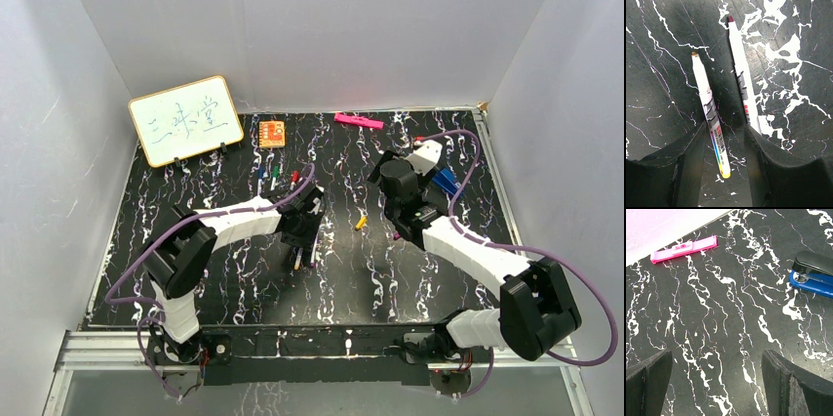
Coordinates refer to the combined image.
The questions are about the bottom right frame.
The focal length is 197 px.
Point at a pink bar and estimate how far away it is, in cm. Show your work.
Pixel: (684, 249)
Edges: (650, 258), (716, 240)
Span in the image = sqrt((716 - 650)^2 + (258 - 240)^2) = 68 px
Physical span ≈ 16.0 cm
Distance = focal length * physical span / span in the image = 197 * 16.0 / 68 = 46.4 cm
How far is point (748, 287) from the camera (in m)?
0.367
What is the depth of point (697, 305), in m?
0.385
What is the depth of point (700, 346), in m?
0.351
